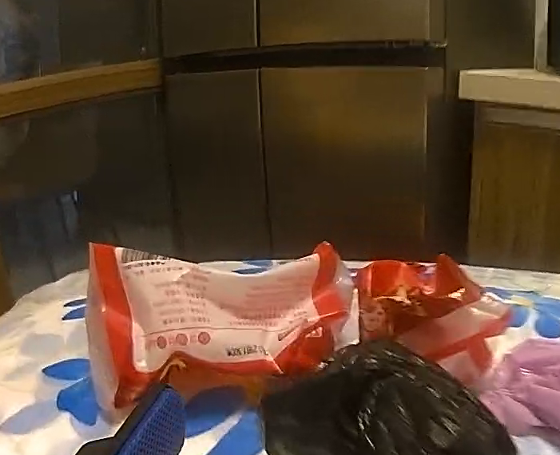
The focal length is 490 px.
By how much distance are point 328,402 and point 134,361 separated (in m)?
0.124

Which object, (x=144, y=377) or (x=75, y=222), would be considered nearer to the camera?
(x=144, y=377)

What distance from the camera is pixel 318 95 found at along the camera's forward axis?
0.884 m

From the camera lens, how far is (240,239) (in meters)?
1.158

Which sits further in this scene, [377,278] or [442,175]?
[442,175]

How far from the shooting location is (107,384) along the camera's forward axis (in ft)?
0.822

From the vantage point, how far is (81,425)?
25.2cm

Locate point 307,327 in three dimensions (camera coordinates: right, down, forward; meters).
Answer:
(0.014, 0.054, 0.265)

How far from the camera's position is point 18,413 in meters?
0.261

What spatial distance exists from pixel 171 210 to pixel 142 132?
246 millimetres

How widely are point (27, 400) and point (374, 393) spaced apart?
23.5 cm

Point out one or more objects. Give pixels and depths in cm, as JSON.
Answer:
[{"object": "crumpled purple bag", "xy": [558, 383], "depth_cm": 21.0}, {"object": "red-and-white snack bag", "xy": [207, 327], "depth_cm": 24.7}, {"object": "crumpled black plastic bag", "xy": [395, 447], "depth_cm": 14.8}, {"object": "red wrapper", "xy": [430, 303], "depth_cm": 24.4}]

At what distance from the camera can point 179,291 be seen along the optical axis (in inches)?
9.76

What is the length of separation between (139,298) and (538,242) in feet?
2.575

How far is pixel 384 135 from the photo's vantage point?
0.821m

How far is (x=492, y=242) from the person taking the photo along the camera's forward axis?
88.3 centimetres

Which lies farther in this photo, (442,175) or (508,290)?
(442,175)

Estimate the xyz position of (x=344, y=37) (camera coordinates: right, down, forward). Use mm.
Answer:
(101, -331, 809)
